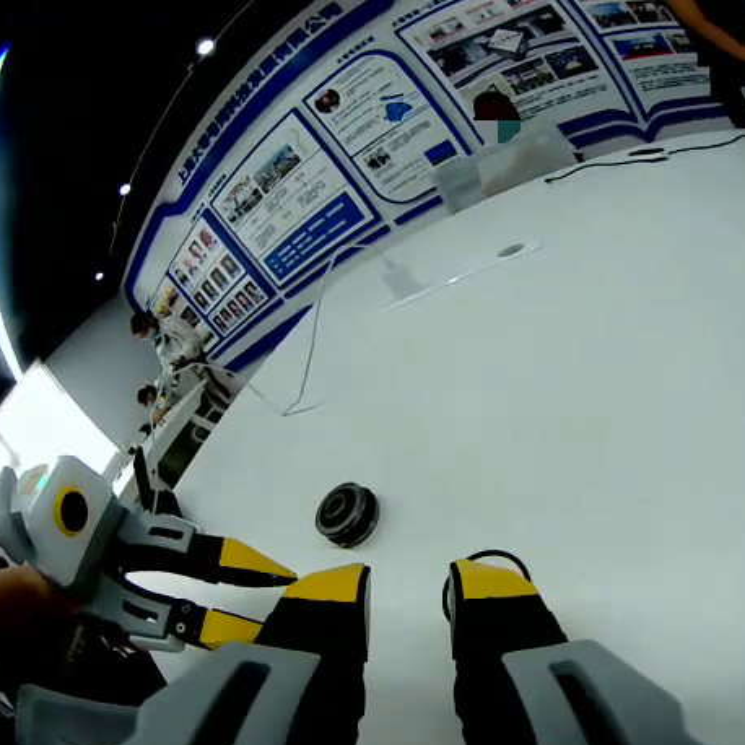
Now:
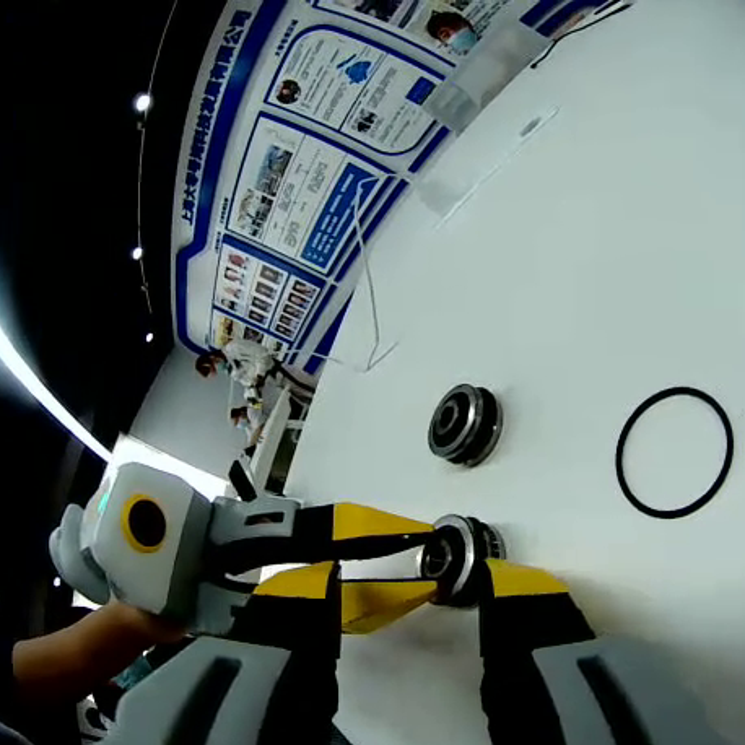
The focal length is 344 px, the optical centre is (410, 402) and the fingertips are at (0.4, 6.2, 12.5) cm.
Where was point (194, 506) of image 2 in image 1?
[110, 507]
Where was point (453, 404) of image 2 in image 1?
[342, 496]
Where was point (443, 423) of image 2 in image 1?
[330, 509]
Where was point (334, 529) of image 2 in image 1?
[221, 556]
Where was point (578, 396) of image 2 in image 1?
[437, 526]
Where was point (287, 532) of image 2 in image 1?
[182, 549]
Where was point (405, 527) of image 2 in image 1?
[276, 570]
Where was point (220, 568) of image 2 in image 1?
[117, 562]
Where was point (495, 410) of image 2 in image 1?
[374, 512]
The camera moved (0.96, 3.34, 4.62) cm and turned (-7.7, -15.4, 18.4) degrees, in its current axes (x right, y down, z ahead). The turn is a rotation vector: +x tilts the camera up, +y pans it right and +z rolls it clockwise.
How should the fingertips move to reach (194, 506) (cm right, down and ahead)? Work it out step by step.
In image 1: (110, 507)
Lens distortion: too large to triangulate
Depth ≈ 14.1 cm
Right of the camera ≈ -10.7 cm
Down from the camera ≈ 5.2 cm
Offset = (right, down, depth) − fingertips = (-10.7, 5.2, 14.1) − (0.4, 6.2, 12.5) = (-11.1, -1.0, 1.6) cm
Is that point where the fingertips would close? no
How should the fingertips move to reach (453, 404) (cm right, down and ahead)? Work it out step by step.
In image 1: (342, 496)
Lens distortion: too large to triangulate
Depth ≈ 18.1 cm
Right of the camera = (x − centre x) × depth ÷ focal length = (453 − 410) × 18.1 ÷ 344 = 2.3 cm
Down from the camera = (y − centre y) × depth ÷ focal length = (404 − 402) × 18.1 ÷ 344 = 0.1 cm
Offset = (right, down, depth) − fingertips = (2.3, 0.1, 18.1) − (0.4, 6.2, 12.5) = (1.9, -6.1, 5.6) cm
Is that point where the fingertips would close? no
